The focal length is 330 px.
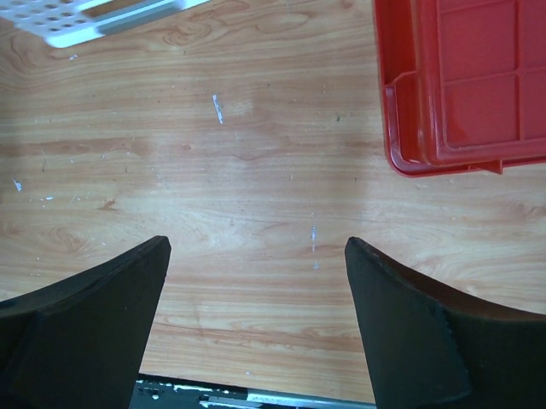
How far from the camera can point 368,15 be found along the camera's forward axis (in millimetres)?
258

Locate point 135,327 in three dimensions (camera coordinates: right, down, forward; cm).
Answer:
(-4.7, 4.3, 11.3)

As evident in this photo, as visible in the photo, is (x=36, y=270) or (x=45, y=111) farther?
(x=36, y=270)

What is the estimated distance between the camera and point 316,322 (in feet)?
1.067

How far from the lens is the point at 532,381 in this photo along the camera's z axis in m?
0.050

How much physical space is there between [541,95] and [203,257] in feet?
0.953

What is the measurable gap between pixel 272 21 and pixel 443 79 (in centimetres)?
15.4

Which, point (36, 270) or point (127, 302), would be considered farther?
point (36, 270)

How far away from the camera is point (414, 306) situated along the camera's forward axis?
0.267 ft

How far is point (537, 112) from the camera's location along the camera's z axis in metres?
0.182

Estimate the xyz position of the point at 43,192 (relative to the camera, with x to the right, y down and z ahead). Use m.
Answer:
(-0.249, -0.011, 0.362)

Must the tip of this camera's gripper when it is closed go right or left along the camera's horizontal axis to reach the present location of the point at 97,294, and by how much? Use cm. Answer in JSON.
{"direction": "left", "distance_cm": 4.0}

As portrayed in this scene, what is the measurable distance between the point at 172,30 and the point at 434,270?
0.315m

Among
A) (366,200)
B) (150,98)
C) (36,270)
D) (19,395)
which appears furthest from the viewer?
(36,270)

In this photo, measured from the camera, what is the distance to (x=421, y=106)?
195 mm

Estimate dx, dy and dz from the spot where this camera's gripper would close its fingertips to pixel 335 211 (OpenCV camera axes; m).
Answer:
(0.065, -0.011, 0.147)

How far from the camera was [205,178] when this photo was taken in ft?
1.040

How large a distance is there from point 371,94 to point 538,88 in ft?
0.375

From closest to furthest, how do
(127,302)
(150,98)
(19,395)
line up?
(19,395)
(127,302)
(150,98)

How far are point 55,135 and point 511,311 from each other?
399 mm

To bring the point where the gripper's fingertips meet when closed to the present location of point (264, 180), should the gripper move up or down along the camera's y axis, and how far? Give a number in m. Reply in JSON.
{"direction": "up", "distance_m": 0.040}

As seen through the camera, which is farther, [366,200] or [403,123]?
[366,200]

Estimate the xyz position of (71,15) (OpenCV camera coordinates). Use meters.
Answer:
(-0.170, -0.159, 0.280)

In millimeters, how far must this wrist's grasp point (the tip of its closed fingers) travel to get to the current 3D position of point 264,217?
164

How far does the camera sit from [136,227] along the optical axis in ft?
1.135

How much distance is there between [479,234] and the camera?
0.903 feet

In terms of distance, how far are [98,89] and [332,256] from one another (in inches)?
10.87
